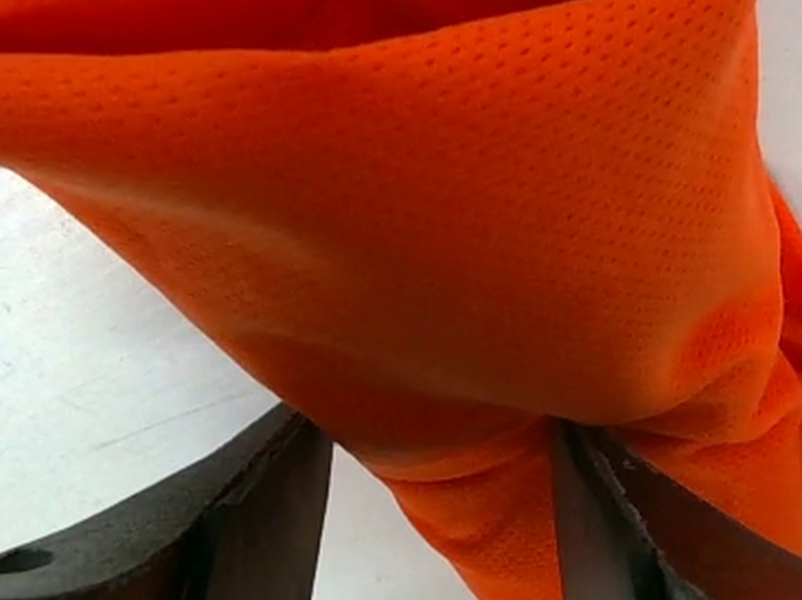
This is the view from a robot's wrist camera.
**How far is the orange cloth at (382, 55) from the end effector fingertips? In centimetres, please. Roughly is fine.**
About 8 cm.

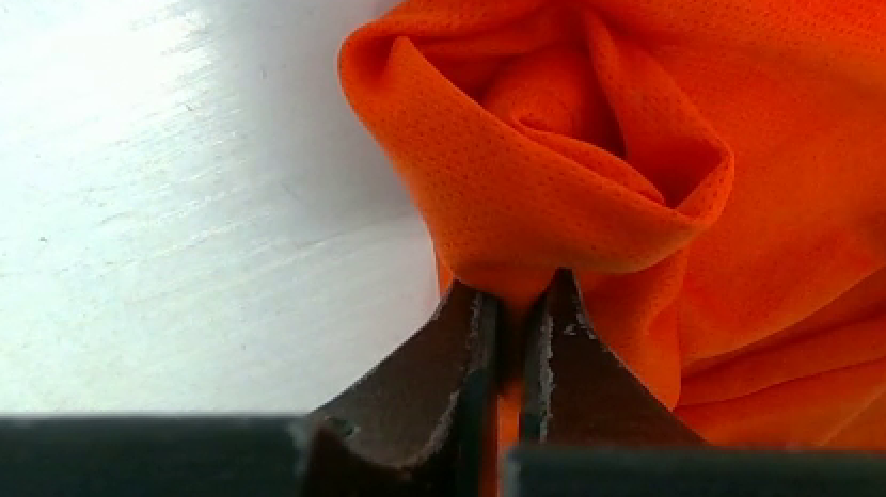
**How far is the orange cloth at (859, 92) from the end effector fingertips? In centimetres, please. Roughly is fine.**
About 7 cm.

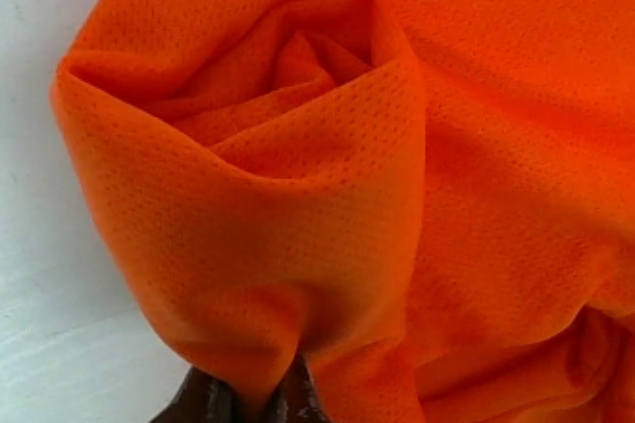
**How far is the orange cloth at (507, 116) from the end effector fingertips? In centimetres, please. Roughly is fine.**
About 7 cm.

